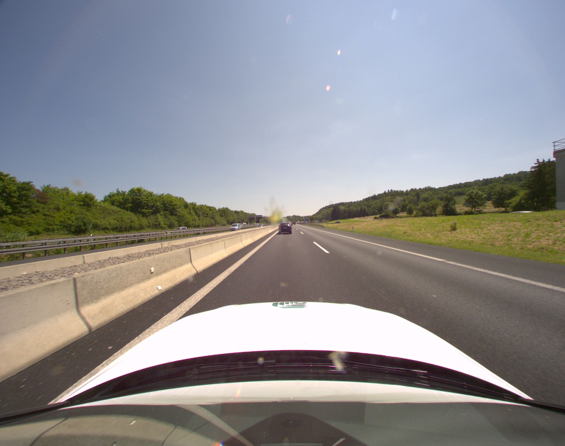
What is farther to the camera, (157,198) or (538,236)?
(157,198)

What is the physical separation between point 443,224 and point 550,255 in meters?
13.3

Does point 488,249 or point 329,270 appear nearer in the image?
point 329,270

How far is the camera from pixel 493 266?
6812 mm

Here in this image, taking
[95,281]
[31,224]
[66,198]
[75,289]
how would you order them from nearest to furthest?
1. [75,289]
2. [95,281]
3. [31,224]
4. [66,198]

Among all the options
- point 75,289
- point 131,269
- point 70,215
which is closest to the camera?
point 75,289

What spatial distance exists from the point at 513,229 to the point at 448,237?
3.66 meters

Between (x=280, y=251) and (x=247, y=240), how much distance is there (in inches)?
198

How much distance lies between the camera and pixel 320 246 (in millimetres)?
13073

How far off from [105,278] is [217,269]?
11.7 feet

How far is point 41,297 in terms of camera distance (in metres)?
2.59

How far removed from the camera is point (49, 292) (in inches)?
106

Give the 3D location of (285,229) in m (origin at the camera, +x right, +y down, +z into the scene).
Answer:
(-0.15, 1.01, 26.80)

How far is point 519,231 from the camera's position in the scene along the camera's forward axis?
13286 mm

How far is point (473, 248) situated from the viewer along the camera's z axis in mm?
10943

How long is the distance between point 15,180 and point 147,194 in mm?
30144

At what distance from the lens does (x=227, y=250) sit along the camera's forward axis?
10095 millimetres

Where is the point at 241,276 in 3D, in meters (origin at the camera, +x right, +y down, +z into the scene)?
(-1.29, 1.55, 6.09)

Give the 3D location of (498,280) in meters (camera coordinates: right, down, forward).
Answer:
(5.26, 1.43, 5.24)

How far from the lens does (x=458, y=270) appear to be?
6283mm

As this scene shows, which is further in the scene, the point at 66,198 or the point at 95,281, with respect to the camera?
the point at 66,198

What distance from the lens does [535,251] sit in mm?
10341

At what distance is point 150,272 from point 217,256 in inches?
164
